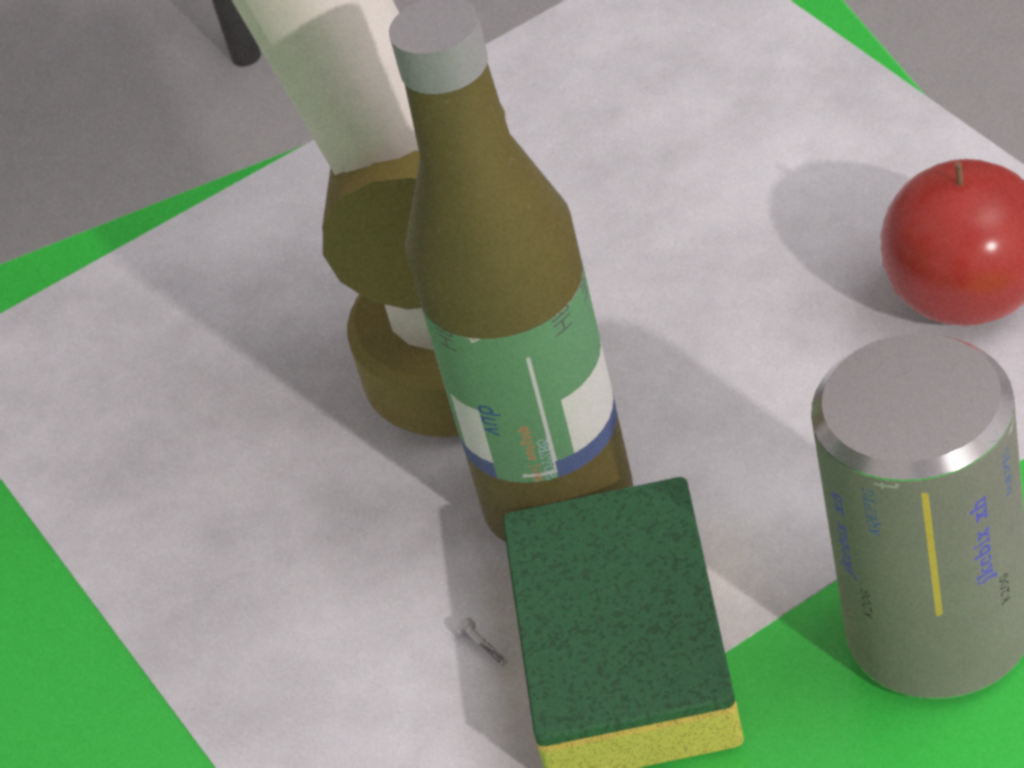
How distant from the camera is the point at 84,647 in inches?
40.36

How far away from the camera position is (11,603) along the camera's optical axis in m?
1.05

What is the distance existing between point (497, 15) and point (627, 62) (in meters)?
1.21

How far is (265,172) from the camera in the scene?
1209 millimetres

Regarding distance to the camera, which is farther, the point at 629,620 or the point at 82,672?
the point at 82,672

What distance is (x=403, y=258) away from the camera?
1003 mm

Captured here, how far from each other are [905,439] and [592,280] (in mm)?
285

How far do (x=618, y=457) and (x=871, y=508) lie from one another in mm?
161

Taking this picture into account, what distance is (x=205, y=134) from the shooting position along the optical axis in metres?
2.36

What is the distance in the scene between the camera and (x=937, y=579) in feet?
2.89

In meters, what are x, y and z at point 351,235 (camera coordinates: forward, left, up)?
(0.996, 0.060, 0.056)

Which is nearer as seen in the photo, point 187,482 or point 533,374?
point 533,374

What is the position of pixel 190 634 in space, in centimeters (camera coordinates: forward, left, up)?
(101.8, 12.3, -9.6)

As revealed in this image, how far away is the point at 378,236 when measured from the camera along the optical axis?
99.6 cm

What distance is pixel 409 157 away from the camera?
0.98 m

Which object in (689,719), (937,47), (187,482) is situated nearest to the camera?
(689,719)

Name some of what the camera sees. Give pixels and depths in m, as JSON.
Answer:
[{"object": "sponge", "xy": [620, 629], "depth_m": 0.942}, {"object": "bottle", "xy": [501, 282], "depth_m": 0.916}]

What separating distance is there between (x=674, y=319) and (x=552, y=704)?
0.22 metres
